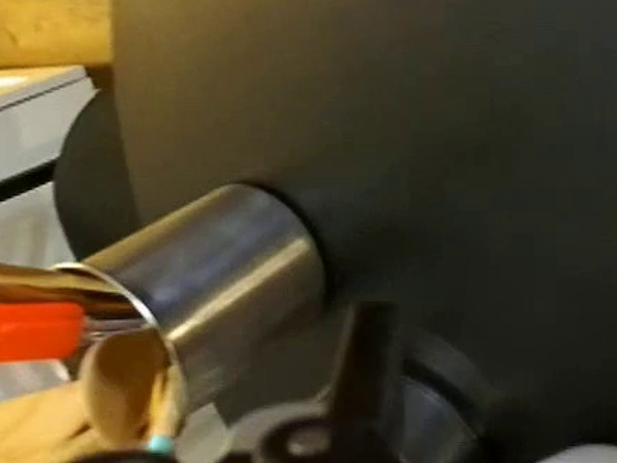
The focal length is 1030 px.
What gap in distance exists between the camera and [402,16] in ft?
2.143

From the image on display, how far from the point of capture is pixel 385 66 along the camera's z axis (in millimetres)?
680

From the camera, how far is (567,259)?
25.46 inches

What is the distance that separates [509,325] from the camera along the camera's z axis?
27.75 inches

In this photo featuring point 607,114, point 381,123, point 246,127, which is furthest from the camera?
point 246,127

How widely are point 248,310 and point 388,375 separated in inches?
24.21

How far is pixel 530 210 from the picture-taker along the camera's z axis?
0.650m

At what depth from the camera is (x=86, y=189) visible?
1422mm

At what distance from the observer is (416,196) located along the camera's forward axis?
71.1 cm

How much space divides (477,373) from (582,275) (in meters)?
0.138

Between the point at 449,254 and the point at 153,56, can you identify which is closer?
the point at 449,254

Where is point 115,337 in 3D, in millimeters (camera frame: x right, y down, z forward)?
(-121, 68, 696)

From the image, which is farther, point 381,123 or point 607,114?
point 381,123

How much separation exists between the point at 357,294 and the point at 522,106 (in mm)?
232

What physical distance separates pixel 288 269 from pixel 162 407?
0.139 metres

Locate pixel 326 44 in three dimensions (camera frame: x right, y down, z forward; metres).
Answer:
(0.014, -0.126, 0.706)

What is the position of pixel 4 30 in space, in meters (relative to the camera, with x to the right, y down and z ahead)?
(-0.630, -0.427, 2.354)

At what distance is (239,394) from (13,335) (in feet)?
0.935

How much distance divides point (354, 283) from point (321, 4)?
0.703 ft

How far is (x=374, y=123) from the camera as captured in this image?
70.7cm

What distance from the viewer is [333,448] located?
0.380ft

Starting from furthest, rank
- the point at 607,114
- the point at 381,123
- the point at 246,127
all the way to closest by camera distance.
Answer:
the point at 246,127, the point at 381,123, the point at 607,114
